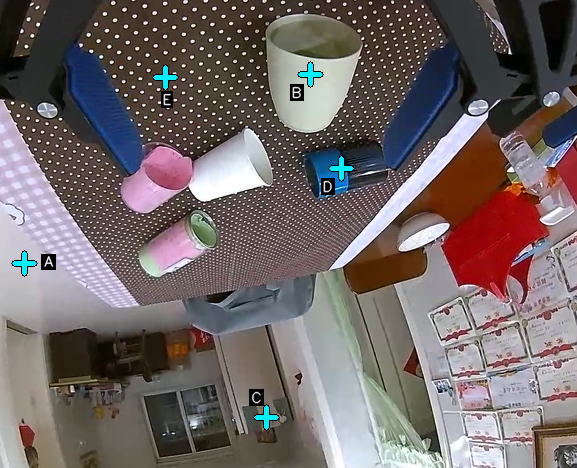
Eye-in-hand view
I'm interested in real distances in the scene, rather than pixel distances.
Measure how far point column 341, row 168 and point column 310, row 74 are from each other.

~7.6 inches

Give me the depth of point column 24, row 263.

About 58.7 inches.

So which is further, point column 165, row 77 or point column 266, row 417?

That's point column 266, row 417.

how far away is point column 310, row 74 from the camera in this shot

8.1 inches.

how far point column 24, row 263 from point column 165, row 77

Close to 84.3 inches.

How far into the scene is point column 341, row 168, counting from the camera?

Approximately 15.3 inches.

